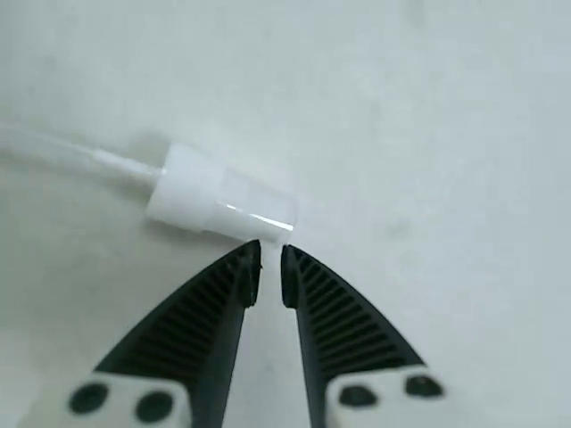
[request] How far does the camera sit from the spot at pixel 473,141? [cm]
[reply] 16.5 cm.
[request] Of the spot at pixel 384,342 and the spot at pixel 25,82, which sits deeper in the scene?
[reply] The spot at pixel 25,82.
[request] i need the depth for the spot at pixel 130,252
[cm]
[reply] 14.6 cm.
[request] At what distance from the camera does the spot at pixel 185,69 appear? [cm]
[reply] 13.2 cm.
